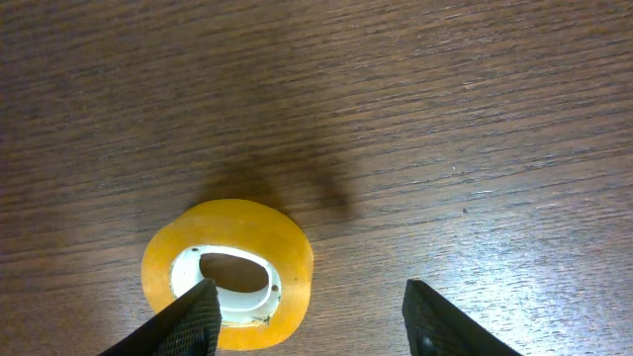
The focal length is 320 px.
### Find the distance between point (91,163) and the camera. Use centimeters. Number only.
12.1

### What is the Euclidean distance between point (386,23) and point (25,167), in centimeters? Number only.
14.4

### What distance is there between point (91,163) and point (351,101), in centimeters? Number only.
10.0

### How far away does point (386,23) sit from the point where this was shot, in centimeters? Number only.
10.6

